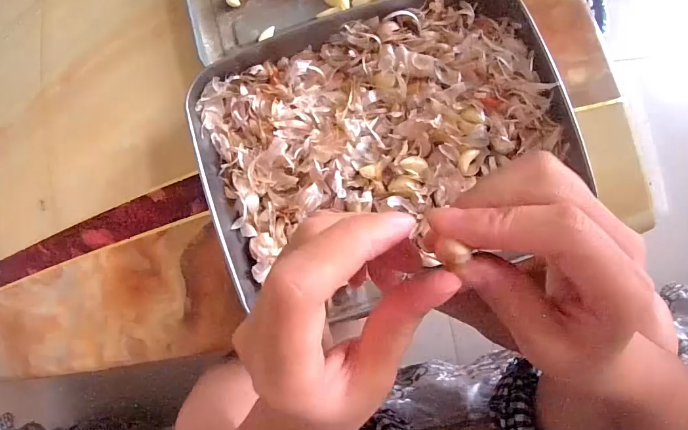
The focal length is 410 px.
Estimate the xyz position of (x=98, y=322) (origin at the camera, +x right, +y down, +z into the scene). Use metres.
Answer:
(-0.237, 0.101, 0.327)

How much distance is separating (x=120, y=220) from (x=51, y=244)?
10.0cm

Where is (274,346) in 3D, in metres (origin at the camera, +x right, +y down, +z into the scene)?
(-0.019, 0.035, 0.103)

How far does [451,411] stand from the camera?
0.465 meters

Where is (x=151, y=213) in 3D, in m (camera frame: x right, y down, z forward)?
(-0.162, -0.003, 0.313)

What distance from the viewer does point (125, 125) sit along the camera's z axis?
1.057 ft

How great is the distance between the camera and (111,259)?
1.042 feet

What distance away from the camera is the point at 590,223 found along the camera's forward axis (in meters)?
0.104

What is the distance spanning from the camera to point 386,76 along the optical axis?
27.3 cm

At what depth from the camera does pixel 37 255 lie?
32.8 centimetres

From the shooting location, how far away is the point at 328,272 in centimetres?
10.0

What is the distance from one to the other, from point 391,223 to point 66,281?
0.362m

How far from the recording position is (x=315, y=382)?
0.109m

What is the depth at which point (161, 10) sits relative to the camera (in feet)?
1.037
